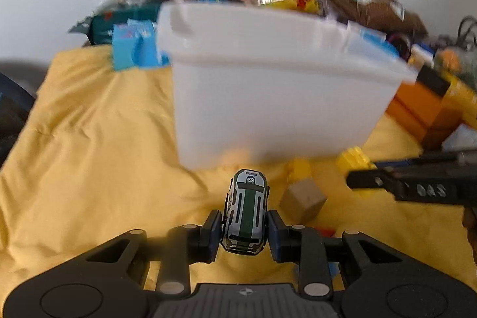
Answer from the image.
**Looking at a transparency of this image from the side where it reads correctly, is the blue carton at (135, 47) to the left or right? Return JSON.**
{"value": "left"}

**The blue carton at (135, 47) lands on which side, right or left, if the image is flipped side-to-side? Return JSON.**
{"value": "right"}

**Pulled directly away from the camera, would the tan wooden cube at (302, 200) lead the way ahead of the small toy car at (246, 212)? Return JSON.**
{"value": "yes"}

